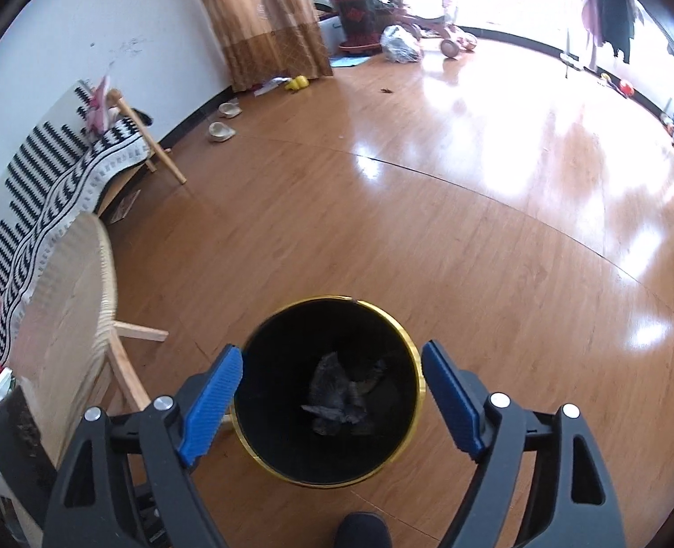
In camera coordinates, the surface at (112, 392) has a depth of 41.1 cm.
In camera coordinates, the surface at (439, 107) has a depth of 96.8 cm.
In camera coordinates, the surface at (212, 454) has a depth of 51.3 cm.
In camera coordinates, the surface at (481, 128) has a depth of 84.2 cm.
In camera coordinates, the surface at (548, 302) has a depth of 49.8 cm.
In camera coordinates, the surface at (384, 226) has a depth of 71.4 cm.
